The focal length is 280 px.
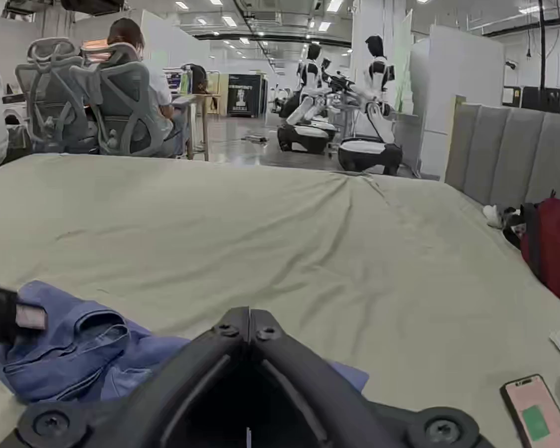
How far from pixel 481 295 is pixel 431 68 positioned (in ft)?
9.847

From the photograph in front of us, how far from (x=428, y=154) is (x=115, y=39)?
122.20 inches

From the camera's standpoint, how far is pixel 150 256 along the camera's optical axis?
0.458m

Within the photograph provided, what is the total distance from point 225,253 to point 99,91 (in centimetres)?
127.5

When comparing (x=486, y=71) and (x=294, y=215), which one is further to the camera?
(x=486, y=71)

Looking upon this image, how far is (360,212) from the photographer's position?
73.2 cm

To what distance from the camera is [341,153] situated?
3.052 meters

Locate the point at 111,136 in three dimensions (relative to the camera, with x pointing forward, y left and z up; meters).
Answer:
(1.329, 0.935, 0.466)

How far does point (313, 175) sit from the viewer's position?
102.9 centimetres

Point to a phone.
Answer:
[543,439]

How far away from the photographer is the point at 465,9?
484.5 cm

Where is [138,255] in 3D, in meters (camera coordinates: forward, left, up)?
(0.453, 0.245, -0.061)

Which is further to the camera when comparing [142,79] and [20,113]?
[20,113]

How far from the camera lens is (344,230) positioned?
62.4 cm

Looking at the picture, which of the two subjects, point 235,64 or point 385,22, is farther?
point 235,64

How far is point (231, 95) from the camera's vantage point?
6776mm

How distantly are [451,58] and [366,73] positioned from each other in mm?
1015

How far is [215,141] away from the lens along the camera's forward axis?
4.432 m
